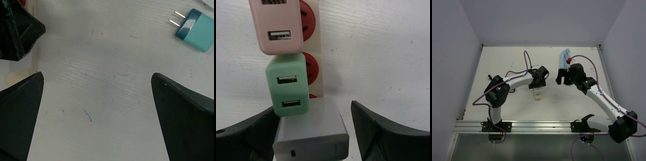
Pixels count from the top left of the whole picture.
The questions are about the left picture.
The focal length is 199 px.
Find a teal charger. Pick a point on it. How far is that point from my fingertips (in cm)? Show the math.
Where the fingertips would meet: at (97, 77), depth ≈ 14.9 cm
Teal charger: at (199, 30), depth ≈ 24.4 cm
Forward = object depth - fingertip depth = 24.4 - 14.9 = 9.5 cm
Right of the fingertips ≈ 12.6 cm
Down from the fingertips ≈ -4.7 cm
Distance = sqrt(forward^2 + right^2 + down^2) = sqrt(9.5^2 + 12.6^2 + (-4.7)^2) = 16.5 cm
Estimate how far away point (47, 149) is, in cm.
34.8
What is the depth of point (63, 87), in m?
0.332
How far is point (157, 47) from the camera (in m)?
0.285
